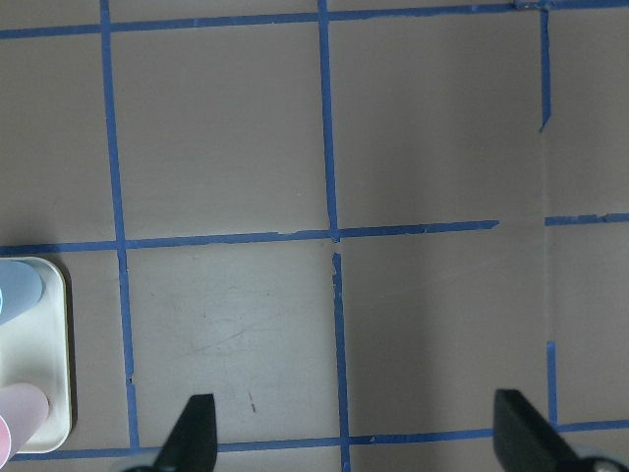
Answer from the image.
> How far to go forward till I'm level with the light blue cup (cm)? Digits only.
31
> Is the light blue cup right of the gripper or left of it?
left
